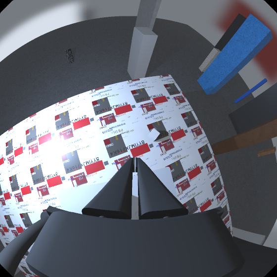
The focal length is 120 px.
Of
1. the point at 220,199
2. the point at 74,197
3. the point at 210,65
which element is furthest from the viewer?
the point at 210,65

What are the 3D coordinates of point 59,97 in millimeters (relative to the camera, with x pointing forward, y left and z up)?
(1172, 998, 516)

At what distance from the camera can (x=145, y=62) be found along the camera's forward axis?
1112 mm

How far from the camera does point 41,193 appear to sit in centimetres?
33.2

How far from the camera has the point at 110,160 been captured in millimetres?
427

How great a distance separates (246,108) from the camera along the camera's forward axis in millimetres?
1200

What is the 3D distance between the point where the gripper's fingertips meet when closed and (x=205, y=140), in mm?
506

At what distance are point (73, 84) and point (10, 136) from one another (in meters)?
1.150

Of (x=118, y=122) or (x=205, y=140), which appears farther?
(x=205, y=140)

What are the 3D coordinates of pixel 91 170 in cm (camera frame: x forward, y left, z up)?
(40.4, 17.7, -12.3)

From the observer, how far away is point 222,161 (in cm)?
131.3

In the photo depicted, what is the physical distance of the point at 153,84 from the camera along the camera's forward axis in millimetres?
566

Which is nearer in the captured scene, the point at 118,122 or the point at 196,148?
the point at 118,122

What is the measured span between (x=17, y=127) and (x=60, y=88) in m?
1.112

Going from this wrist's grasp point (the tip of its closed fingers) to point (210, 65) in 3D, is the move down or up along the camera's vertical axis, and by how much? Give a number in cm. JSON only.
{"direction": "up", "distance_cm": 113.1}

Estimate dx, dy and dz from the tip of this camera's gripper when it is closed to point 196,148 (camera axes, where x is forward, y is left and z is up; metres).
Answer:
(0.348, -0.282, -0.016)

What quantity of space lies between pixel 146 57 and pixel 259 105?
1.696 m

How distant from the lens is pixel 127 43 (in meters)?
1.681

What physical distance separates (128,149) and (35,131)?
0.462 metres

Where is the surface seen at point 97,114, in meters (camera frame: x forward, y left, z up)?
(0.469, 0.175, 0.103)

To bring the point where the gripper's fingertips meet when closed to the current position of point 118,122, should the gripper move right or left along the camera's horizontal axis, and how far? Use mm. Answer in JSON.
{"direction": "left", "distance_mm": 79}

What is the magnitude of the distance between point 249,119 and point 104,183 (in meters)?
2.080

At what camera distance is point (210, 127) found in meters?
1.421

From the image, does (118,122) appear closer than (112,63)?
Yes

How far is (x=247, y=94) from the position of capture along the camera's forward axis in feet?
4.605

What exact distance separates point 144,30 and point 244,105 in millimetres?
1737

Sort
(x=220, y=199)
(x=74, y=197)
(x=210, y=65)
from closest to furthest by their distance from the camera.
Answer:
(x=74, y=197)
(x=220, y=199)
(x=210, y=65)
